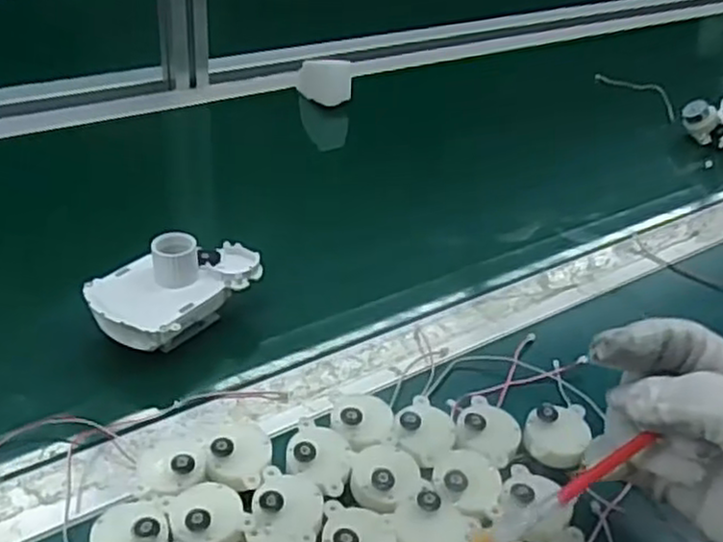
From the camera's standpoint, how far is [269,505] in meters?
0.315

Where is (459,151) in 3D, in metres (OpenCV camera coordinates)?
(0.138, -0.170, 1.037)

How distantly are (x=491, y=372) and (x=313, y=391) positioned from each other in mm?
107

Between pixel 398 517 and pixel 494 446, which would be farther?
pixel 494 446

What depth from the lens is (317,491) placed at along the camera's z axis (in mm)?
331

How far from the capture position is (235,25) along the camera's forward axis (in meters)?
1.487

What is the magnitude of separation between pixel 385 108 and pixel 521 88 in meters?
0.192

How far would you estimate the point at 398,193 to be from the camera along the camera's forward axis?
103.9 centimetres

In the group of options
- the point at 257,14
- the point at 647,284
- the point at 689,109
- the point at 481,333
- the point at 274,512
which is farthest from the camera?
the point at 257,14

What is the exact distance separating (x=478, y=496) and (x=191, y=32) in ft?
1.921

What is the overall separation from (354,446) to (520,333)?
6.50 inches

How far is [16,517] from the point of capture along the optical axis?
33.1 cm

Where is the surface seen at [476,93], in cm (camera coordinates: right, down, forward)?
(16.0, -24.7, 101.7)

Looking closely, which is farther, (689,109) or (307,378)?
(689,109)

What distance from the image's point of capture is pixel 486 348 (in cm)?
45.8

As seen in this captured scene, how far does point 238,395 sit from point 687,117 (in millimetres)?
574

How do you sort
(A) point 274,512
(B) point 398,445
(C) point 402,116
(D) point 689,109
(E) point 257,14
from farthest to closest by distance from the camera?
(E) point 257,14, (C) point 402,116, (D) point 689,109, (B) point 398,445, (A) point 274,512

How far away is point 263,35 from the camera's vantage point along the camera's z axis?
5.021 feet

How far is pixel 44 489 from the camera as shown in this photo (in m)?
0.344

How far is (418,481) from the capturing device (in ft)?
1.113

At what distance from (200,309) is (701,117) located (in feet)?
1.857

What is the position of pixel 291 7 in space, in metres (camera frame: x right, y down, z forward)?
(-0.150, -0.569, 1.550)
